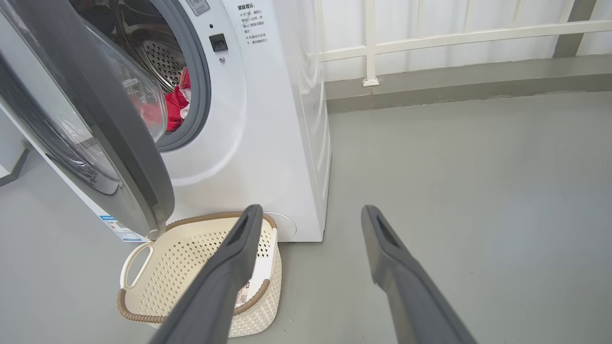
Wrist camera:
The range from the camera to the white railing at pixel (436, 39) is 100 centimetres.
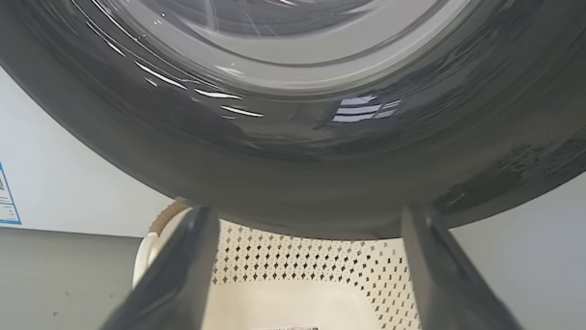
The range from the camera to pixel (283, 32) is 39 centimetres.
